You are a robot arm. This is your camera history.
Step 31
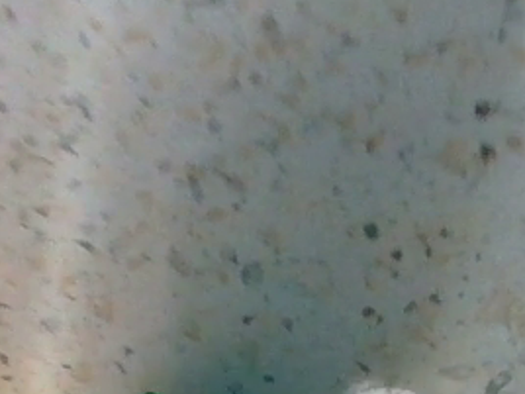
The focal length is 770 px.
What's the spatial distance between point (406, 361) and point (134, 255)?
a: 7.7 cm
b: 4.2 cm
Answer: b
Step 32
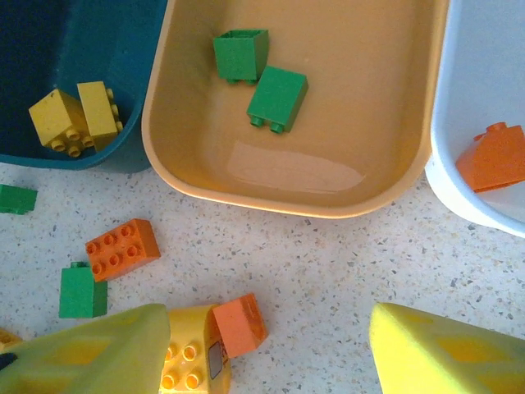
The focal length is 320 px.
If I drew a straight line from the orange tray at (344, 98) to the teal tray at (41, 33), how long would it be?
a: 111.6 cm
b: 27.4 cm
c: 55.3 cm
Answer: b
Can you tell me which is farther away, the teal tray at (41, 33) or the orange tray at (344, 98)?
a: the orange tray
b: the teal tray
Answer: b
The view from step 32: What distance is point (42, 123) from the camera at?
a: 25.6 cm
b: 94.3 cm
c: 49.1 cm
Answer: a
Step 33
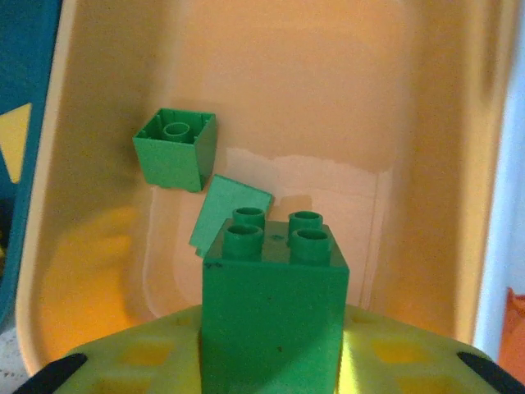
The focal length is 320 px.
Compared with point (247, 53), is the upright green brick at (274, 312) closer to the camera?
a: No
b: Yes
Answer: b
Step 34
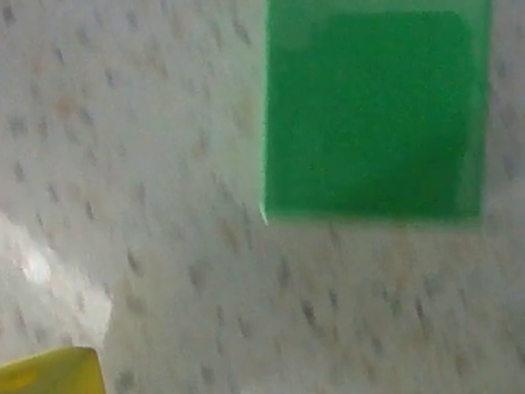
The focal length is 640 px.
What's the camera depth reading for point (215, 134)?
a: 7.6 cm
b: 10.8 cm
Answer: b
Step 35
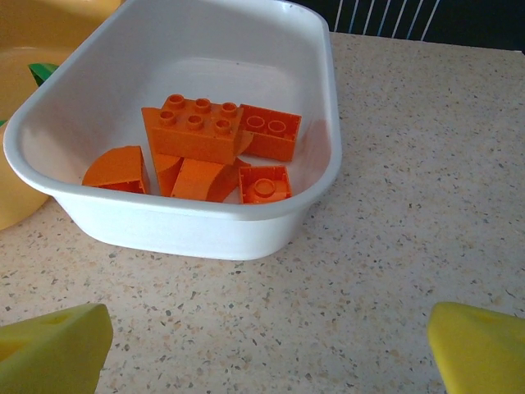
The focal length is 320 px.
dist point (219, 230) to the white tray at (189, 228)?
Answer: 1.4 cm
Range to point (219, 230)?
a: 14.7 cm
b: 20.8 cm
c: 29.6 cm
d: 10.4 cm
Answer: a
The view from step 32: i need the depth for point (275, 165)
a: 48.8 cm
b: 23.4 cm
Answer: b
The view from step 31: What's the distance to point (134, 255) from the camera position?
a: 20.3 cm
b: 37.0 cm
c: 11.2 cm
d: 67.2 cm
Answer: c
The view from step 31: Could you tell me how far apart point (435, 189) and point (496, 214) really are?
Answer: 0.8 cm
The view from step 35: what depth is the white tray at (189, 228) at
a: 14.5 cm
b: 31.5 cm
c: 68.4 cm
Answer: a
